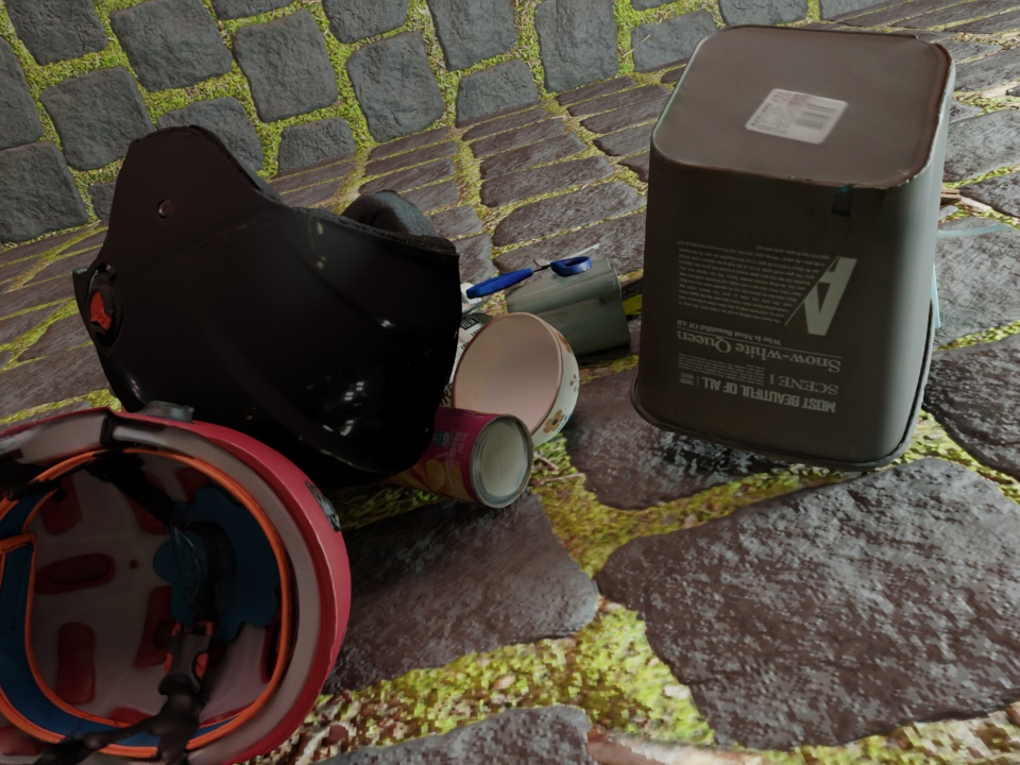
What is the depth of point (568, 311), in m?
0.864
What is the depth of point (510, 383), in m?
0.761
